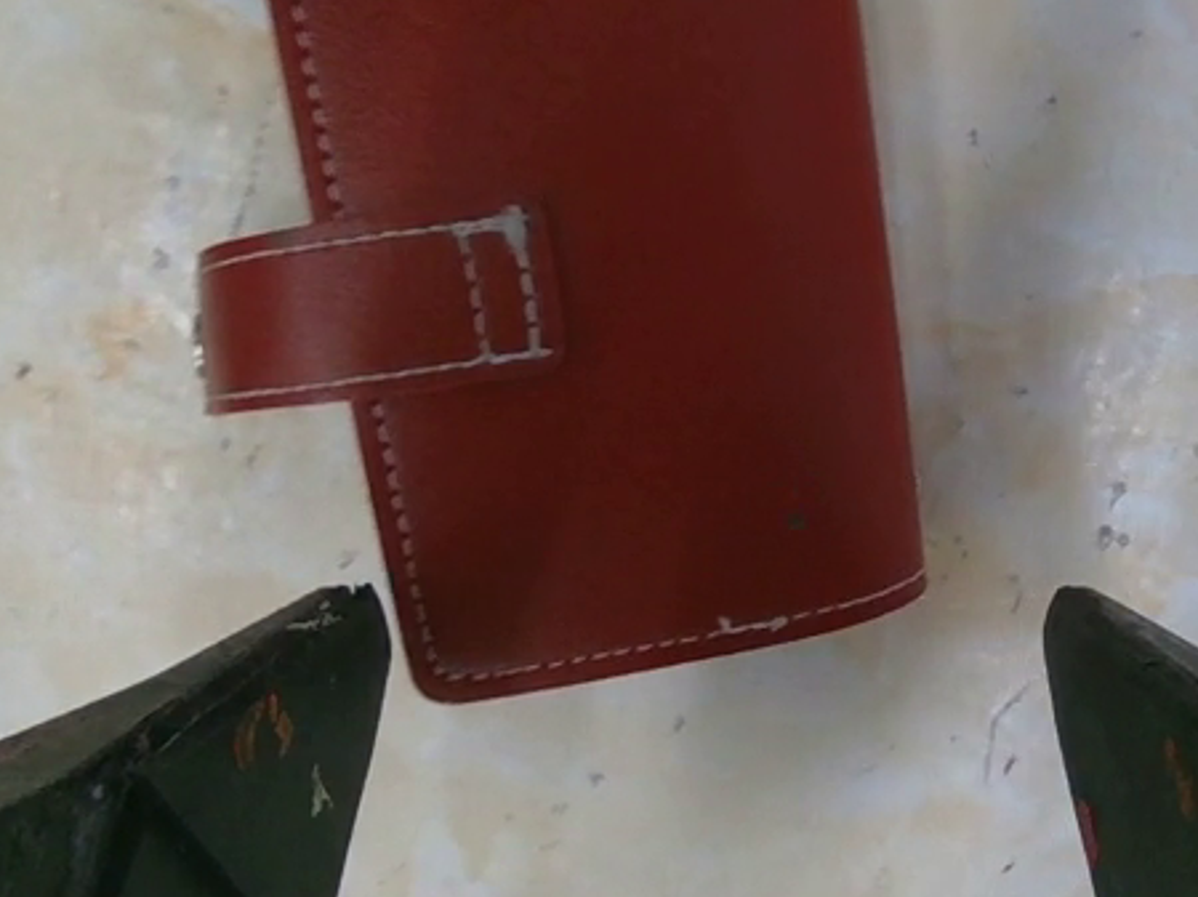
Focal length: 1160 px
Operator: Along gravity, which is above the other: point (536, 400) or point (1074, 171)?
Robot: point (536, 400)
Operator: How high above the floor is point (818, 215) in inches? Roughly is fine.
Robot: 1in
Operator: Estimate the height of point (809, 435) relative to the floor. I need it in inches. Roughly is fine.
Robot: 1in
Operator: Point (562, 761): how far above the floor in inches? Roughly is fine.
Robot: 0in
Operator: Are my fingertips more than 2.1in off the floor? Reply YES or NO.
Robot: NO
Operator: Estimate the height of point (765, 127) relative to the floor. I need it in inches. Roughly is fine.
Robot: 1in
